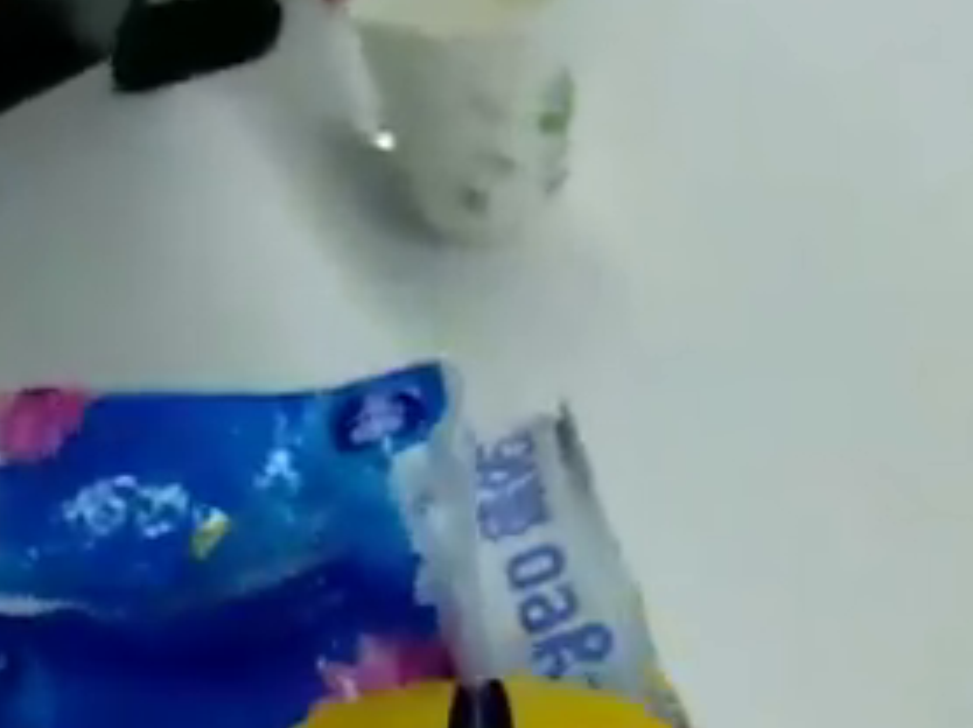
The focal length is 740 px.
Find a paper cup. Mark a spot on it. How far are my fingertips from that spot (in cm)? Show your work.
Where the fingertips would meet: at (515, 651), depth ≈ 12.8 cm
Paper cup: at (456, 19), depth ≈ 17.8 cm
Ahead = object depth − fingertip depth = 17.8 − 12.8 = 5.0 cm
Right of the fingertips ≈ -1.0 cm
Down from the fingertips ≈ -14.0 cm
Straight-line distance = √(ahead² + right² + down²) = √(5.0² + (-1.0)² + (-14.0)²) = 14.9 cm
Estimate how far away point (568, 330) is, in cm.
20.4
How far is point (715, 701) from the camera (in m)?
0.131
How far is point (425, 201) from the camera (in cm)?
22.7
